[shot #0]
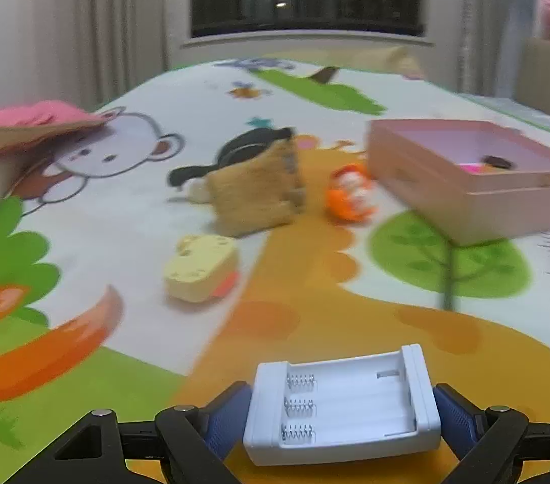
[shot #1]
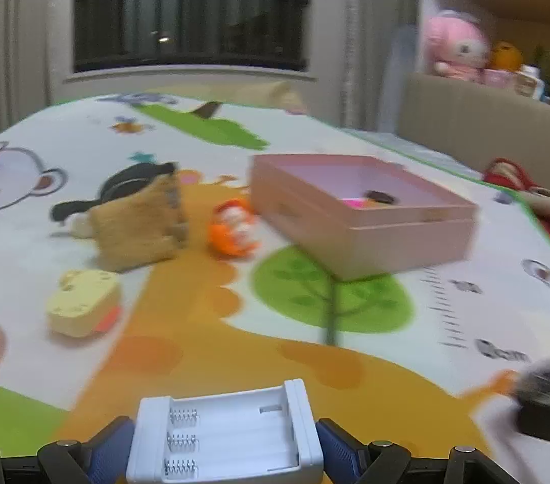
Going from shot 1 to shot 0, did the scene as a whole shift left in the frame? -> no
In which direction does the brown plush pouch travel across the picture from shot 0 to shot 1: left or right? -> left
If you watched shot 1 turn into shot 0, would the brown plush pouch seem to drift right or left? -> right
